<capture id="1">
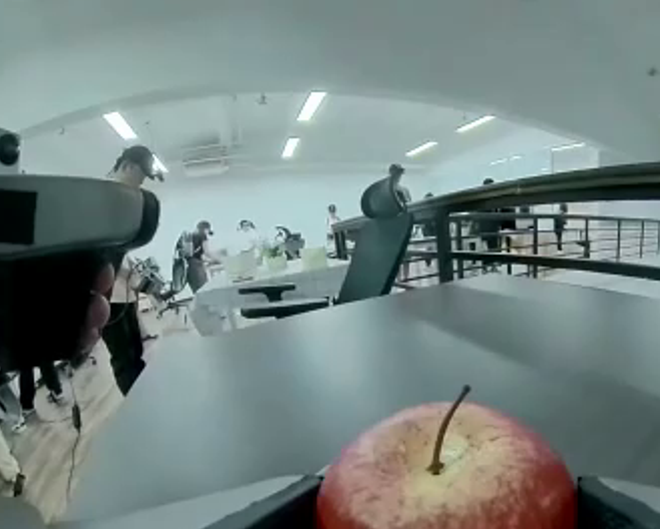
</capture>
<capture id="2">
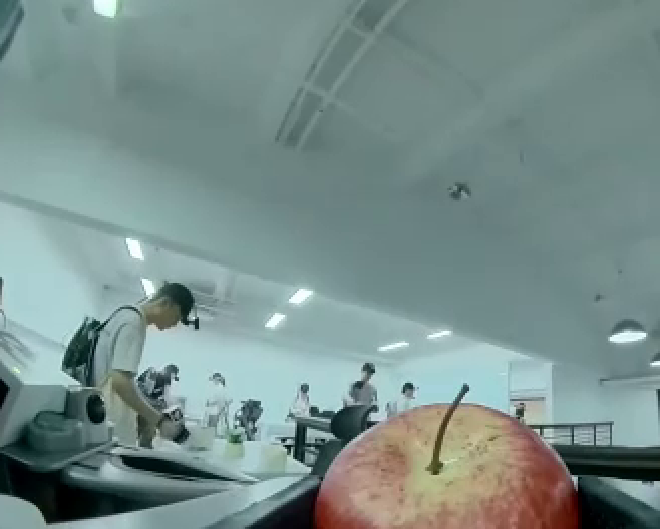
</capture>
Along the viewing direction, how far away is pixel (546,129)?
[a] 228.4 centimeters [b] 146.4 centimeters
[a]
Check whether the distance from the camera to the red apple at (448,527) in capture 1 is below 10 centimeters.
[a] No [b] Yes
[b]
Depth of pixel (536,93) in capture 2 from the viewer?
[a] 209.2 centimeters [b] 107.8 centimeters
[a]
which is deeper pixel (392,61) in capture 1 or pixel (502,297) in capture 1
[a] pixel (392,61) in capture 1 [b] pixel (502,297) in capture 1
[a]
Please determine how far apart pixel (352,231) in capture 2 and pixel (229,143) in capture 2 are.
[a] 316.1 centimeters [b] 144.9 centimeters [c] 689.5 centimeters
[b]
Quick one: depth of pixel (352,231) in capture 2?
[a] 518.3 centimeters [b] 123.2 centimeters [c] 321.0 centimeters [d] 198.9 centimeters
[c]
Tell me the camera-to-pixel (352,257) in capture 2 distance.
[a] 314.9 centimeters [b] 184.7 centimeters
[a]
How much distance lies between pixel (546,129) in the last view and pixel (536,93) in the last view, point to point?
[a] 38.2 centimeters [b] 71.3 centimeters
[a]
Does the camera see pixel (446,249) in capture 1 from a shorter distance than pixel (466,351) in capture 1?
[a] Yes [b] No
[b]
